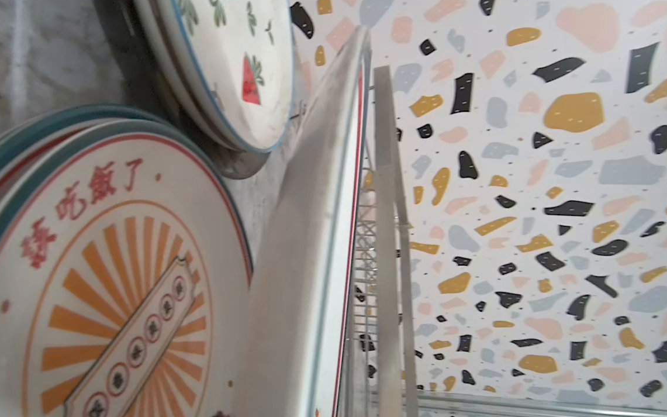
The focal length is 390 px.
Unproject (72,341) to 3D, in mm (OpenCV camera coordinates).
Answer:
(-86, 42, 114)

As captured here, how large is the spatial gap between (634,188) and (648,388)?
44.5 cm

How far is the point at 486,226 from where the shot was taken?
2.359ft

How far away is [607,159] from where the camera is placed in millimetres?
638

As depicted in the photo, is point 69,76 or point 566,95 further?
point 566,95

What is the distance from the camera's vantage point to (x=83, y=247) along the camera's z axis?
0.12 metres

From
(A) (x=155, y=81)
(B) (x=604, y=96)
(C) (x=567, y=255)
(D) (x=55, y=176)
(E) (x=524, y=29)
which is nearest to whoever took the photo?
(D) (x=55, y=176)

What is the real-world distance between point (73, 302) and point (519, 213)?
689 mm

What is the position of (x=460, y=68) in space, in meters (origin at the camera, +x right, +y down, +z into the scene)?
(0.158, -0.172, 0.577)

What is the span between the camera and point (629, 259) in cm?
72.9

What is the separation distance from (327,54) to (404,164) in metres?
0.20

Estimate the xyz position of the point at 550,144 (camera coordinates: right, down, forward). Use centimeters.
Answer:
(28.6, -8.1, 63.1)

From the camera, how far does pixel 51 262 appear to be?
104mm

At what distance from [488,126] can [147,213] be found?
1.827 ft

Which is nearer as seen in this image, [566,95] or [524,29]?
[524,29]

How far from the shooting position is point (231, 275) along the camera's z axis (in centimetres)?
22.6

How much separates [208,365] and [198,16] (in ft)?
0.57

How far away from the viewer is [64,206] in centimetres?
10.7

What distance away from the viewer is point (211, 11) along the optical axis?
0.22 metres

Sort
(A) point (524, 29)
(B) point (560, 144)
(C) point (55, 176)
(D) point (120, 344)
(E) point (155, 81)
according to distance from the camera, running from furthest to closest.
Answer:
(B) point (560, 144) → (A) point (524, 29) → (E) point (155, 81) → (D) point (120, 344) → (C) point (55, 176)

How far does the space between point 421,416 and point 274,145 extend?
34.88 inches

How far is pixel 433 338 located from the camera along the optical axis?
89.1 centimetres

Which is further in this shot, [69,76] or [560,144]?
[560,144]
